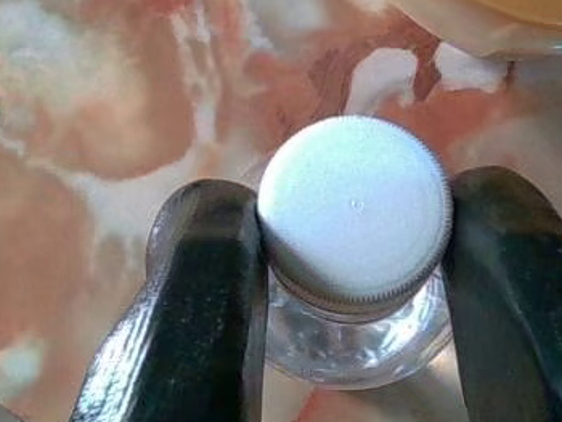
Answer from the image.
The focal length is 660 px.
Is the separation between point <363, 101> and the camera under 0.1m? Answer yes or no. No
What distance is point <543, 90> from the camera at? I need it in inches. 9.2in
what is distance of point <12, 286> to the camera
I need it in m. 0.224m
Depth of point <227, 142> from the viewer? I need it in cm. 23.2cm
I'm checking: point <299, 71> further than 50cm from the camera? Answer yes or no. No
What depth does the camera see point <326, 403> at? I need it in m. 0.210m
